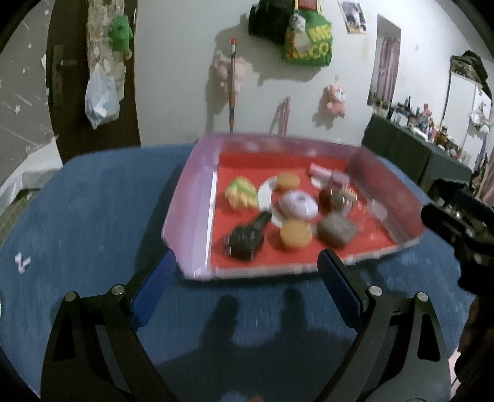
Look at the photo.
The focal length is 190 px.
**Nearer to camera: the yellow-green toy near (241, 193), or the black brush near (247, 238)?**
Pretty sure it's the black brush.

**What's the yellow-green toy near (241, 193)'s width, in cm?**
Around 4.1 centimeters across.

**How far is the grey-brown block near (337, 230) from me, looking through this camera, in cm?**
Estimated at 20.8 centimeters.

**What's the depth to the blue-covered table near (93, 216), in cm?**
It's 21.8 centimeters away.

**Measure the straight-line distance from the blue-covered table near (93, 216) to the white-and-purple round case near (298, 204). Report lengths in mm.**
Somewhere around 296 millimeters.

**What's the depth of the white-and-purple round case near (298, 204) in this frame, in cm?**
23.4 centimeters from the camera.

